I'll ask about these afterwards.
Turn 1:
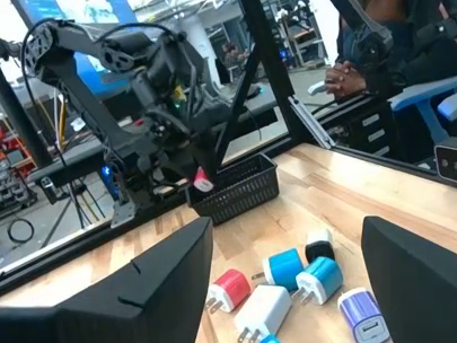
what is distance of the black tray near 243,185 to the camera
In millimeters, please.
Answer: 580 mm, roughly.
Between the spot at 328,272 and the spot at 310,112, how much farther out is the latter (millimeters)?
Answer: Estimated 449 mm.
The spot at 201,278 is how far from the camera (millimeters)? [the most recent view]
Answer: I'd estimate 91 mm.
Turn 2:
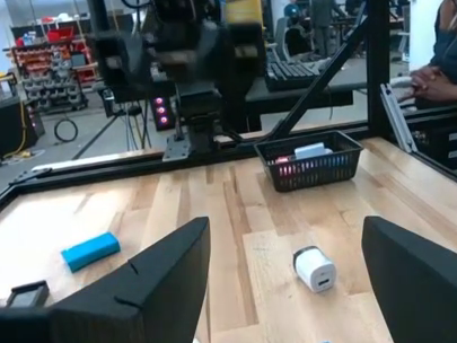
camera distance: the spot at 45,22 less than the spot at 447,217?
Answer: no
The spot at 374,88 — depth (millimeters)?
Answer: Depth: 701 mm.
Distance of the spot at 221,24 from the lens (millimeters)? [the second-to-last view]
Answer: About 3684 mm from the camera.
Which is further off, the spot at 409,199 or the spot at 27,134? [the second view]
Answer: Probably the spot at 27,134.
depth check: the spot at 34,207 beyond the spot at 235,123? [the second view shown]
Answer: no
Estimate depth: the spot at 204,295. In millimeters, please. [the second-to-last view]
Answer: I'd estimate 95 mm.
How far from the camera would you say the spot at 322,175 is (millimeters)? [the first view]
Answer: The depth is 596 mm.
